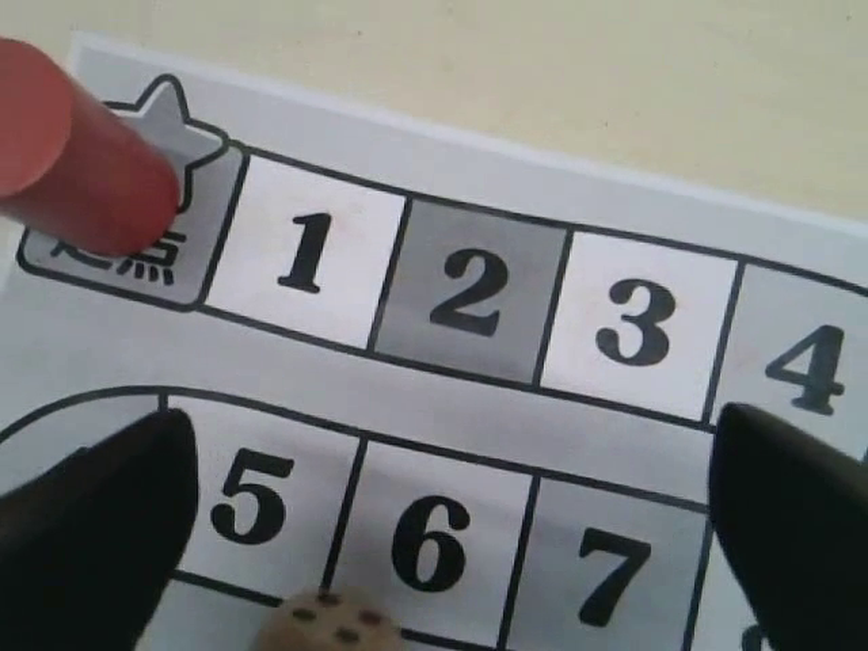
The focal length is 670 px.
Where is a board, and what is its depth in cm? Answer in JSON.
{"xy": [453, 353], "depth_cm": 18.1}
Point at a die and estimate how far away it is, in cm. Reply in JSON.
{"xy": [320, 620], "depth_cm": 16.8}
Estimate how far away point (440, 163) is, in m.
0.189
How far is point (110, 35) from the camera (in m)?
0.194
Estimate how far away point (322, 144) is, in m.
0.190
